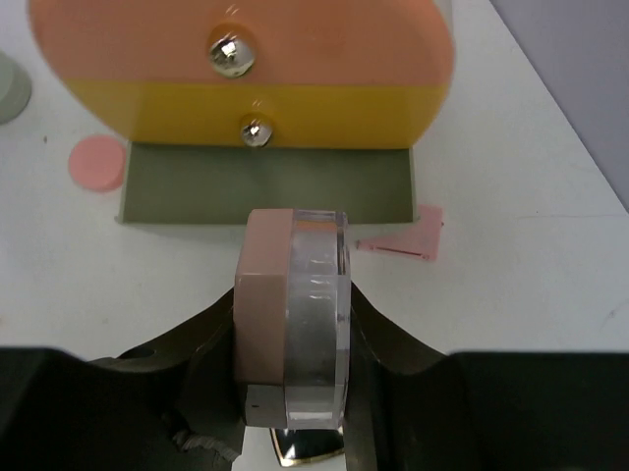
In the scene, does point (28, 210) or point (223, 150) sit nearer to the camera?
point (223, 150)

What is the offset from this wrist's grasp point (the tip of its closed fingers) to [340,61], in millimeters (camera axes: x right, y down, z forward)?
(19, -104, 37)

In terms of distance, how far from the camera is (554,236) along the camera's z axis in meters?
0.365

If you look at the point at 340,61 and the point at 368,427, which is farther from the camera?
the point at 340,61

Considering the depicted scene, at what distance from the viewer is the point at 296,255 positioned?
0.108m

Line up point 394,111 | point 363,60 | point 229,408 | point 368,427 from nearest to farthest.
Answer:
point 368,427 < point 229,408 < point 363,60 < point 394,111

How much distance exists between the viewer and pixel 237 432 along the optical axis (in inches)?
4.23

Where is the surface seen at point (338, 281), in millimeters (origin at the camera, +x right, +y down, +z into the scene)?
(6, 11, 105)

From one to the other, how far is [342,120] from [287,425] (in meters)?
0.186

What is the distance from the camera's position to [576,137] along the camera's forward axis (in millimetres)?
382

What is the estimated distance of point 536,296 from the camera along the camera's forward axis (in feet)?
1.165

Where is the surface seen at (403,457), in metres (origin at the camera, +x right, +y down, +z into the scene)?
(0.014, 0.033, 0.059)

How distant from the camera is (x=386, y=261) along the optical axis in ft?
1.191

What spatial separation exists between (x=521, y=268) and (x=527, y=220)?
4.8 cm

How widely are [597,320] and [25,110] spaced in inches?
23.73

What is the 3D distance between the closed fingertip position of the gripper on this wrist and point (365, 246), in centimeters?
21.7

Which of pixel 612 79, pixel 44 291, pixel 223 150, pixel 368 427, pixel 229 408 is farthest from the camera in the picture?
pixel 44 291

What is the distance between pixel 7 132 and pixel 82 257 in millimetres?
160

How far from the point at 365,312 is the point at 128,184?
0.244m

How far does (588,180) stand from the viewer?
0.374 m

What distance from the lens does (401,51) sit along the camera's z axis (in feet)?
0.582

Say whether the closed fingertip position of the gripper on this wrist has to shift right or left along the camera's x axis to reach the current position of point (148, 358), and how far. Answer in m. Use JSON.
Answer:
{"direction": "left", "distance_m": 0.024}

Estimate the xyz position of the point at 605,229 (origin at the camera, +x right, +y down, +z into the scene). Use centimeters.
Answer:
(27.9, -1.2, 36.5)

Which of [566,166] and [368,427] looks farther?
[566,166]

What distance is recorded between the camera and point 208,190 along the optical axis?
0.937ft

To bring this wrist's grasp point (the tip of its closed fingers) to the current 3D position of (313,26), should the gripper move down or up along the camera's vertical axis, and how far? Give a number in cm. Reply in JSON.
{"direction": "up", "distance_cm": 10.9}

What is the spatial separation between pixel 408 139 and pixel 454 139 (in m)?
0.140
